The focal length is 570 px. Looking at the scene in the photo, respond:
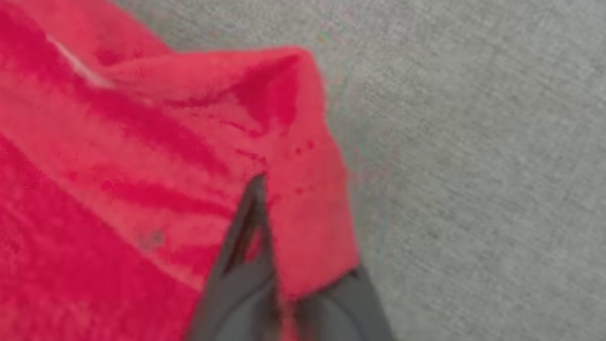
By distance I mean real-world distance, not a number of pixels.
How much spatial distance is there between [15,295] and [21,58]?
0.07 meters

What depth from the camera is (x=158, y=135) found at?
6.08 inches

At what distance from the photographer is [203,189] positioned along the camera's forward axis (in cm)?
15.5

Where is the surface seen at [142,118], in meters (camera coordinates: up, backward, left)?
(0.015, -0.154, 0.045)

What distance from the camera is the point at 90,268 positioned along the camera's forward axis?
0.16 metres

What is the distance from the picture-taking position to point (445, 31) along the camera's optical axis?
17.7 cm

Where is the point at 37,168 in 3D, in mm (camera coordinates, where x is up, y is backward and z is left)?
(1, -163, 79)

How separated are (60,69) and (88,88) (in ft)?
0.03

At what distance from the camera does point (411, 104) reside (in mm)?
175

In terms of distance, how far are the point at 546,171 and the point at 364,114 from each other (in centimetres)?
5.9

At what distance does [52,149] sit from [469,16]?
134 millimetres

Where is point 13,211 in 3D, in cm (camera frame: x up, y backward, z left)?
(-1.2, -16.2, 8.6)

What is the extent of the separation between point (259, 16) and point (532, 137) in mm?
93

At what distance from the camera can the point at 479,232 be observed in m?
0.17

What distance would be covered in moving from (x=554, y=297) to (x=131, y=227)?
0.13 meters

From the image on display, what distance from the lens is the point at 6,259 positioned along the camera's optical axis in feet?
0.53

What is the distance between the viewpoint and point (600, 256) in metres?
0.18

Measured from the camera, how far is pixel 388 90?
0.17 metres
